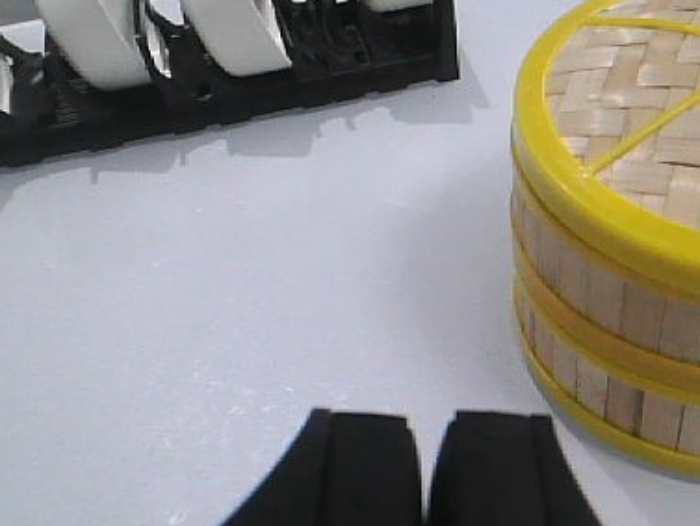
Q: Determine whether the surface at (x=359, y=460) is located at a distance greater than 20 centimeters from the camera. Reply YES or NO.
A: NO
